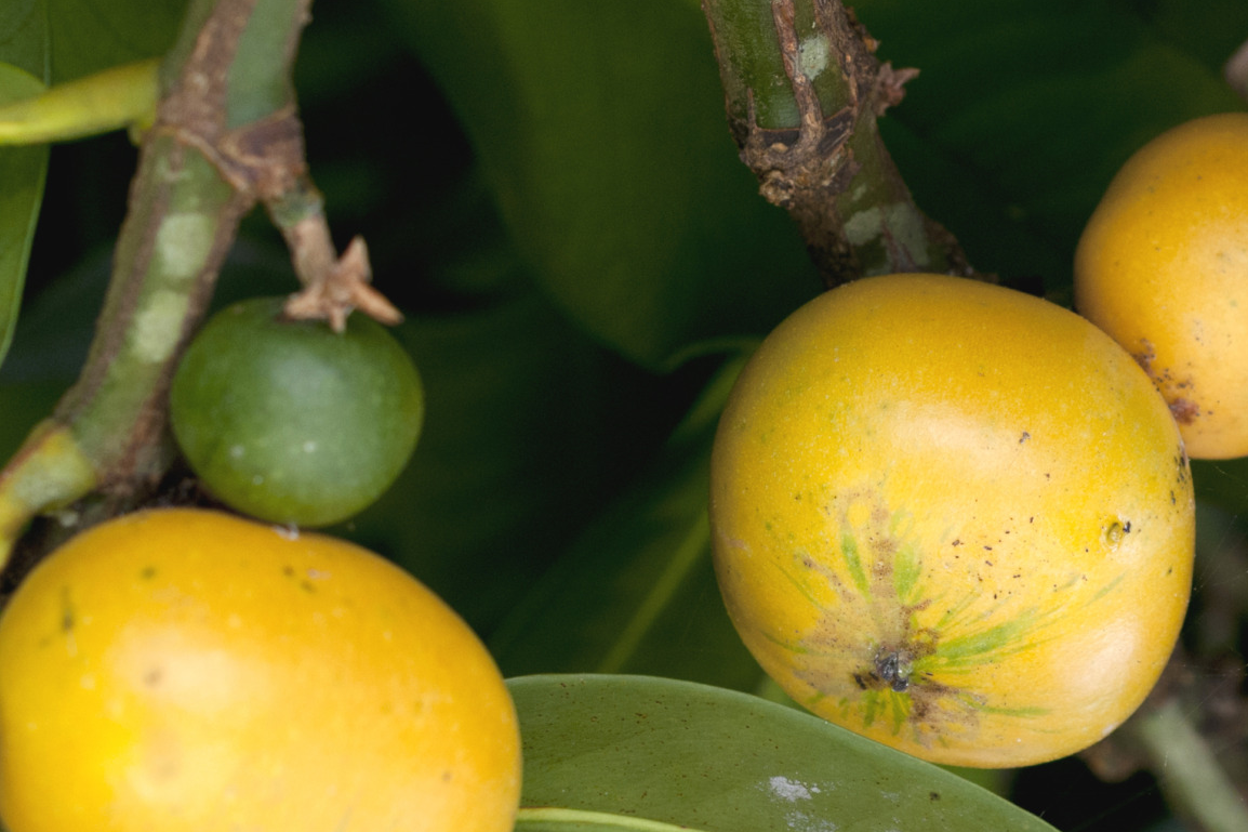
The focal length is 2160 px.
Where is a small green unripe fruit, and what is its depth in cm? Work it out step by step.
Position in the image: (295, 412)
Opposite edges: (171, 396), (421, 430)
Span in pixels = √((421 - 171)² + (430 - 396)²) = 252 px
Physical span ≈ 1.7 cm
Depth = focal length × physical span / span in pixels = 2160 × 1.7 / 252 = 14.6 cm
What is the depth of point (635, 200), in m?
0.253
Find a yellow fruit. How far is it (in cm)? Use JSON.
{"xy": [254, 742], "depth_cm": 14.2}
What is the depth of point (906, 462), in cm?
17.0
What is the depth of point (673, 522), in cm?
26.8
